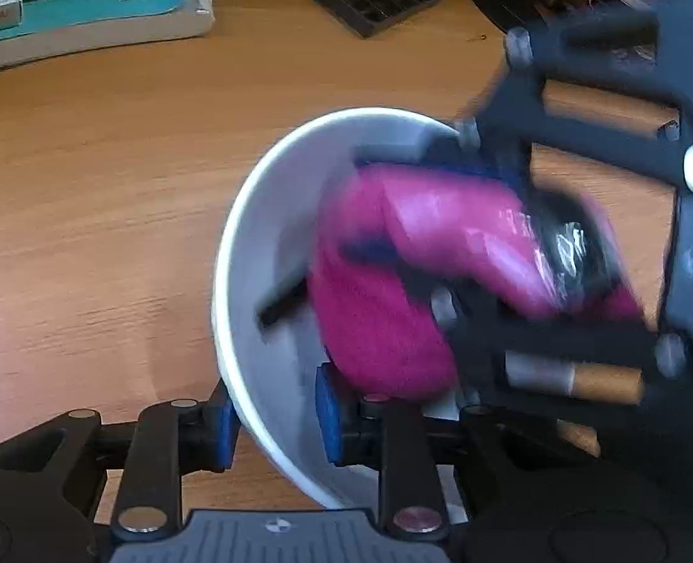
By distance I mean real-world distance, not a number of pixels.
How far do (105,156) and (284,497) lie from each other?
0.527ft

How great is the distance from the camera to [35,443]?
7.5cm

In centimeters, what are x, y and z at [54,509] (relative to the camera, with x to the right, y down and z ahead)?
(-4.4, 3.5, 5.6)

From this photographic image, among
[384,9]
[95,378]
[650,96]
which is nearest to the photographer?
[650,96]

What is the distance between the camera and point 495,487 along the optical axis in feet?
0.238

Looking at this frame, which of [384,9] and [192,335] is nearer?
[192,335]

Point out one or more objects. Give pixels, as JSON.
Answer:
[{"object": "white bowl", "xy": [247, 267]}, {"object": "pink sponge", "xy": [378, 323]}]

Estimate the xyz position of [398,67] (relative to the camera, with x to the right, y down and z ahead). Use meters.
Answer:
(0.035, -0.132, 0.270)

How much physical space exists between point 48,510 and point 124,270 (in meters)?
0.126

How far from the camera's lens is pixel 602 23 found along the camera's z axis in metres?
0.110

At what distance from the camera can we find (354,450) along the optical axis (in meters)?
0.106

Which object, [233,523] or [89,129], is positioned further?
[89,129]

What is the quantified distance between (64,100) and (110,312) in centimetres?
10.6

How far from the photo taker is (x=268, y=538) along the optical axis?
0.059 metres

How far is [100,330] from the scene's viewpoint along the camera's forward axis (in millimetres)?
157

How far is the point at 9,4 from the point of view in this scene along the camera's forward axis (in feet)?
0.516

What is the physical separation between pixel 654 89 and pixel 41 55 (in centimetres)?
25.9

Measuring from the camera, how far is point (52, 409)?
141 millimetres
